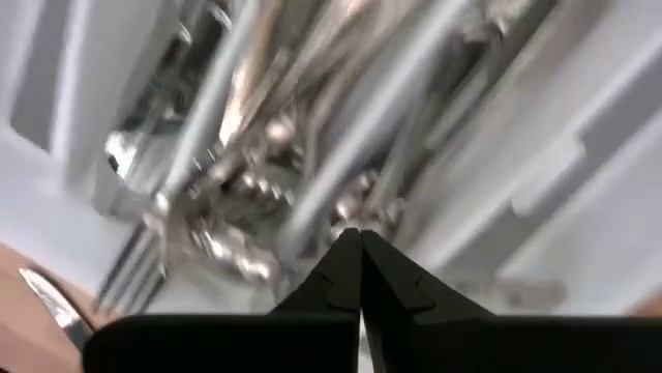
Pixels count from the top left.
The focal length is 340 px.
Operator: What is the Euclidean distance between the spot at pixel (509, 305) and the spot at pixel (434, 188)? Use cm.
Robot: ~8.3 cm.
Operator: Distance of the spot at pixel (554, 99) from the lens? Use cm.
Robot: ~14.5 cm.
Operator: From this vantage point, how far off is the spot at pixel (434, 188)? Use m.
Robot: ~0.162 m.
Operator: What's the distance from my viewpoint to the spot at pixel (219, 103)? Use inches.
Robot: ~6.0 in.
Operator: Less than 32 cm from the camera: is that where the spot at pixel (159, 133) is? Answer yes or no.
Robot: Yes.
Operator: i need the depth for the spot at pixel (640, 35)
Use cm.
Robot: ~13.5 cm.
